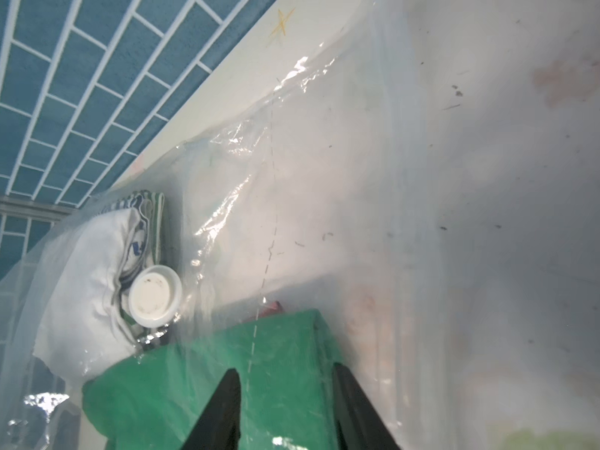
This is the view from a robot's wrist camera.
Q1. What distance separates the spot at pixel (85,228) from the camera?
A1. 27.6 centimetres.

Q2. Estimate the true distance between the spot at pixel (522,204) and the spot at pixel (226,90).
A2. 29.0 centimetres.

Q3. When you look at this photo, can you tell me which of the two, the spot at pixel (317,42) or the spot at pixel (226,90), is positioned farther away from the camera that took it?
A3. The spot at pixel (226,90).

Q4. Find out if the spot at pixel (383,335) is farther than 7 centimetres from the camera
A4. Yep.

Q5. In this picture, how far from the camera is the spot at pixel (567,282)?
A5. 11.6 centimetres.

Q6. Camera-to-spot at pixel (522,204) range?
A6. 12.9 centimetres.

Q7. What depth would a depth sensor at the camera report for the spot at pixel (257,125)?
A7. 25.1 centimetres.

